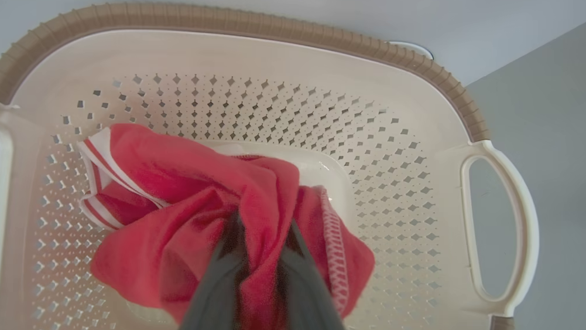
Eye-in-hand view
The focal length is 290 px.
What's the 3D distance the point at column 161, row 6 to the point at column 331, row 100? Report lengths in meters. about 0.12 m
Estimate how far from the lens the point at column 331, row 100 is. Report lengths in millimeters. about 203 mm
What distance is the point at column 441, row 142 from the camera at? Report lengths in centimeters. about 19 cm
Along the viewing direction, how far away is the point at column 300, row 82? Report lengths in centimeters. about 19 cm
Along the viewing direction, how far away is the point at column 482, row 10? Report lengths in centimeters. about 17 cm
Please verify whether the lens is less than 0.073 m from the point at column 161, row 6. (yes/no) no
